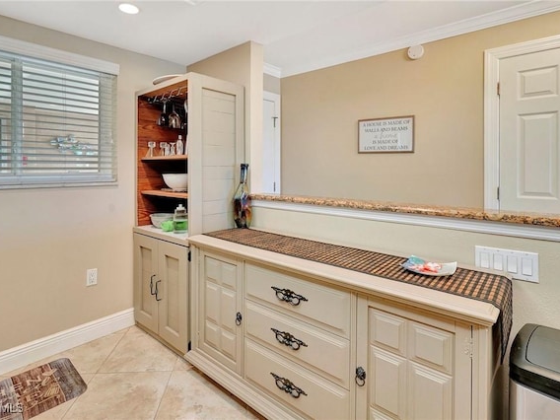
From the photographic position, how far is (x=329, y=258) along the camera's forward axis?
5.11ft

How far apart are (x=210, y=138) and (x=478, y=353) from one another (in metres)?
1.84

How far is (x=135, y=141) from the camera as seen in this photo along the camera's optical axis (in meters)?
2.60

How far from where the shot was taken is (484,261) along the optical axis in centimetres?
142

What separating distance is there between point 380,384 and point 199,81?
192 cm

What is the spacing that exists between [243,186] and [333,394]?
146 cm

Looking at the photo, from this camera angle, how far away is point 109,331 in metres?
2.53

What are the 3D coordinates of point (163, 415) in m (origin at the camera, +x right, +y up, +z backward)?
(-0.61, -1.07, -1.70)

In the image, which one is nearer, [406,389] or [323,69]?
[406,389]

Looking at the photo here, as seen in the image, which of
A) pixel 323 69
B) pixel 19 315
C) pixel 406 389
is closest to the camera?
pixel 406 389

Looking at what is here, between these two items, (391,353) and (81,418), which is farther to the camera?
(81,418)

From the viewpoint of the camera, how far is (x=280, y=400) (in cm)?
159

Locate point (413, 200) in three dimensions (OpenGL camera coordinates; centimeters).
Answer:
(113, 8, -283)

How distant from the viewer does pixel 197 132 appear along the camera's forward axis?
6.93ft

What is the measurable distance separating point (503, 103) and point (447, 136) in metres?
0.41

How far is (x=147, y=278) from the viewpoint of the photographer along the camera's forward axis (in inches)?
98.3

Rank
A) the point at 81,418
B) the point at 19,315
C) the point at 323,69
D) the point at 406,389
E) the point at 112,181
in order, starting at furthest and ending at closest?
the point at 323,69, the point at 112,181, the point at 19,315, the point at 81,418, the point at 406,389

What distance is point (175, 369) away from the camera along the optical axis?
83.0 inches

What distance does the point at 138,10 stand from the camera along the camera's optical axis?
75.2 inches

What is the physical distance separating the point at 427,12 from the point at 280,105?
171 cm

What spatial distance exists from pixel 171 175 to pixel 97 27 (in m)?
1.07

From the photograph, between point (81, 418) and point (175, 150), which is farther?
point (175, 150)

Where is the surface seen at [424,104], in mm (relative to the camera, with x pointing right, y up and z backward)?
(1175, 865, -2723)
